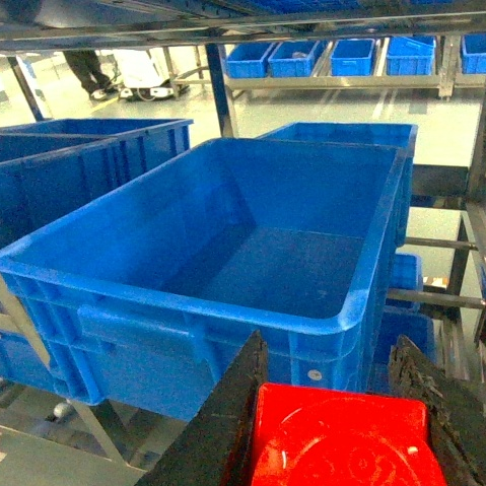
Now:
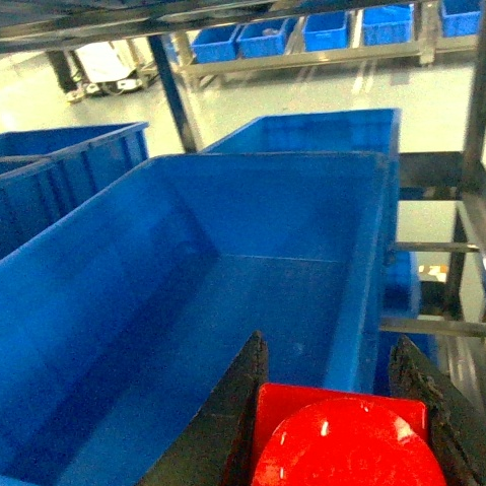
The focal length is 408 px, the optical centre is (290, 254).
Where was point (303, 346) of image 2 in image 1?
[326, 293]
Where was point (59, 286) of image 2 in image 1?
[142, 221]
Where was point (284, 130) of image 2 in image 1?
[313, 135]
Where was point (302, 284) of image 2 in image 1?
[325, 251]
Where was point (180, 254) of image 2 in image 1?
[223, 222]
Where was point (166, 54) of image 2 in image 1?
[220, 61]
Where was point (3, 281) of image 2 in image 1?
[111, 206]
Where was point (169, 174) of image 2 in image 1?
[224, 153]
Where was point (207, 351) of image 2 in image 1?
[247, 291]
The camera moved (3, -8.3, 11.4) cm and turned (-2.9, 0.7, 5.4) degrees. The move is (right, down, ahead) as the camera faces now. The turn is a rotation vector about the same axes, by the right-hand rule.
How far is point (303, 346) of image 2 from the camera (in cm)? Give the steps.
Same point in image 1: (326, 293)
Lens distortion: small
With the camera's turn undone = (326, 293) rotated by (2.9, -0.7, -5.4) degrees = (323, 269)
Shift in y = 269 - 346 = -77 px
Pixels from centre = 269 - 254 = 15 px
Depth = (focal length · move down - pixels from centre · move ahead) / shift = (408 · (-8.3) - 15 · 11.4) / (-77) = (-3386.4 - 171) / (-77) = -3557.4 / (-77) = 46.2 cm
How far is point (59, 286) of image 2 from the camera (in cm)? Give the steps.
Same point in image 1: (142, 221)
Lens distortion: small
With the camera's turn undone = (142, 221) rotated by (2.9, -0.7, -5.4) degrees = (132, 214)
Shift in x = 132 - 59 = 73 px
Pixels from centre = 132 - 290 = -158 px
Depth = (focal length · move right - pixels from centre · move ahead) / shift = (408 · 3 - (-158) · 11.4) / 73 = (1224 - (-1801.2)) / 73 = 3025.2 / 73 = 41.4 cm
